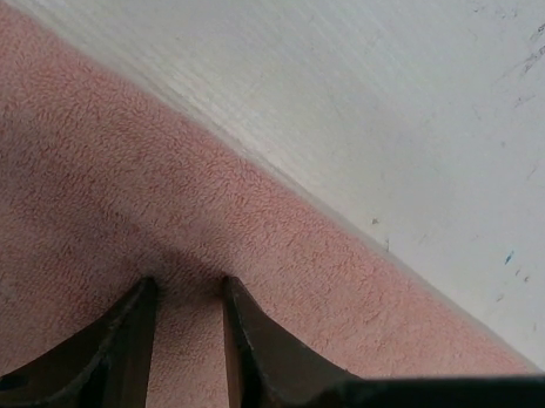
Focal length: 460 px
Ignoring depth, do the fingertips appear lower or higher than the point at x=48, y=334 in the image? The fingertips are higher in the image.
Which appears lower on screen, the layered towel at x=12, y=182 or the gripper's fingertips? The gripper's fingertips are lower in the shot.
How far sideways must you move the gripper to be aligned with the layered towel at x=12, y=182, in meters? The off-center distance of the layered towel at x=12, y=182 from the gripper centerline is 0.050 m to the left.
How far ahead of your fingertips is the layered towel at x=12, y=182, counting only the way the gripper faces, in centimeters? Along the tool axis, the layered towel at x=12, y=182 sits beyond the tool tip by 1.3 cm.
